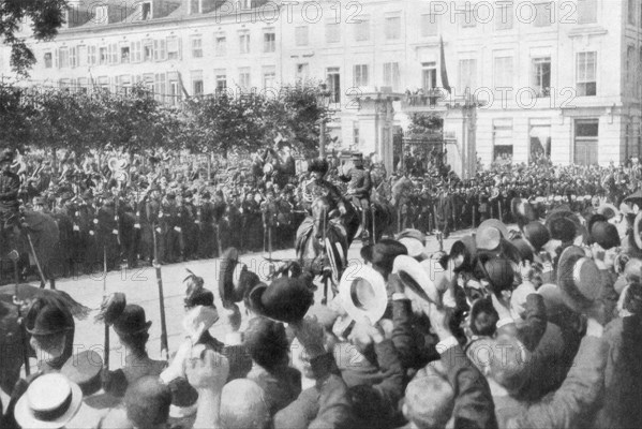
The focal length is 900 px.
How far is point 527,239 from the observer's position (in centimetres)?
759

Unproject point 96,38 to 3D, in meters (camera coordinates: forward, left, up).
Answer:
(15.35, 3.81, 3.00)

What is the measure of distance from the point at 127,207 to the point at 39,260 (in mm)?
3845

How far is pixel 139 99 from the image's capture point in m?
21.5

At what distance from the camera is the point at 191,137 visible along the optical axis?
23247 mm

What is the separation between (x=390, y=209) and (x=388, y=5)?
4902 mm

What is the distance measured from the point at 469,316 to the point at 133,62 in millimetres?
14978

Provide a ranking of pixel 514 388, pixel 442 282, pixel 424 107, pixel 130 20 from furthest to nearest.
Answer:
pixel 424 107 > pixel 130 20 > pixel 442 282 > pixel 514 388

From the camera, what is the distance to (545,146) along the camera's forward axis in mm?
24518

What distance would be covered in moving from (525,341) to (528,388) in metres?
0.45

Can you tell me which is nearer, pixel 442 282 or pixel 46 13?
pixel 442 282

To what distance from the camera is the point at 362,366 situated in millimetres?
4321

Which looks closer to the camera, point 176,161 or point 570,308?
point 570,308

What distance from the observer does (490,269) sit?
19.0ft

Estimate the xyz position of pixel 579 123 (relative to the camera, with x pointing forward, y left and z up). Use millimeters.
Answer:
(21565, -6165, 2162)

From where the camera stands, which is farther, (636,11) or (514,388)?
(636,11)

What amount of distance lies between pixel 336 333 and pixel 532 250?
299cm

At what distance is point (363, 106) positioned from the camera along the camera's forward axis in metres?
22.3

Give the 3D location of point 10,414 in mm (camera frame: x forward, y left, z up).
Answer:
(3812, 1312, -844)

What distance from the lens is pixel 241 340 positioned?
4.74m

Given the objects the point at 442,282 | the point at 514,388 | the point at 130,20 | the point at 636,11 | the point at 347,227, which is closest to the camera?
the point at 514,388

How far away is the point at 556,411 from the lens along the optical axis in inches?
155

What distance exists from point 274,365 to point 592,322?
160cm
